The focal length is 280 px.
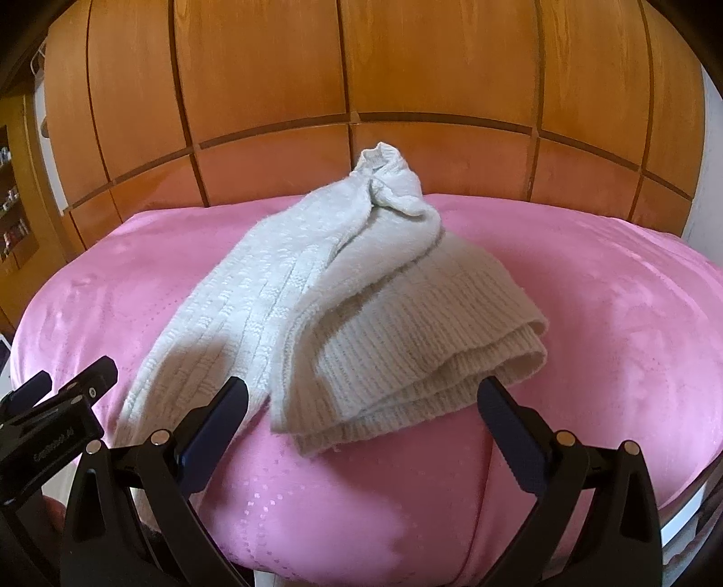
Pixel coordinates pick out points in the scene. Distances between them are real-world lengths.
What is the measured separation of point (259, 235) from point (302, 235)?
7.9 centimetres

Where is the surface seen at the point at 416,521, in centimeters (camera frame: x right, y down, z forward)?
(3.4, 13.1, 12.0)

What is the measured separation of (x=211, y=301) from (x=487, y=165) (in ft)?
1.766

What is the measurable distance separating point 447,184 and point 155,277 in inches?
22.09

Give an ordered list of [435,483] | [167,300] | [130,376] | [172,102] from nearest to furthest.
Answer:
[435,483] → [130,376] → [167,300] → [172,102]

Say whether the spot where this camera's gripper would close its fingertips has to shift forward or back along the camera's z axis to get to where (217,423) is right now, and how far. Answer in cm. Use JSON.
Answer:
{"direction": "back", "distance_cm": 5.0}

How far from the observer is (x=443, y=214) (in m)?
0.432

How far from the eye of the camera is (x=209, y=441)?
7.2cm

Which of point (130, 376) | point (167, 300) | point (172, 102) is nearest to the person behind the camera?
point (130, 376)

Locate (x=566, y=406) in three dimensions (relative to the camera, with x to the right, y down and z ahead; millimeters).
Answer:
(162, 85, 158)

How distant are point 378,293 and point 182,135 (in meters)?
0.649

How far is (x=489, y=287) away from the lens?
0.195 metres

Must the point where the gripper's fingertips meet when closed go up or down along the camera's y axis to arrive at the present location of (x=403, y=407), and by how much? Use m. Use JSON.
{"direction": "down", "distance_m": 0.034}

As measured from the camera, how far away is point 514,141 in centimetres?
42.6

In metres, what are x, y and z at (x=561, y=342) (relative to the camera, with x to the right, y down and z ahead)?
(0.188, 0.041, 0.204)

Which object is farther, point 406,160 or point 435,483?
point 406,160

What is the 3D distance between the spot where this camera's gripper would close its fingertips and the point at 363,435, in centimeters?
6.0

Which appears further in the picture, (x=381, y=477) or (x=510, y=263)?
(x=510, y=263)

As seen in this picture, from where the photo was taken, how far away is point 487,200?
489 mm

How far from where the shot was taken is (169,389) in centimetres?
18.2

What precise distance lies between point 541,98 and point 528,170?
170 mm

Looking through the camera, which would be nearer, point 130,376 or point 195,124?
point 130,376

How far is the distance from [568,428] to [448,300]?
5.55 inches

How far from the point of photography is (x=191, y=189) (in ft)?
1.914

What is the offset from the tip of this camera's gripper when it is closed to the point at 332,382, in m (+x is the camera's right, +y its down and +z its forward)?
(-0.018, 0.018, 0.043)

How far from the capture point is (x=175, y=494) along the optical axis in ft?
0.136

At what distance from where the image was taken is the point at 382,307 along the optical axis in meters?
0.208
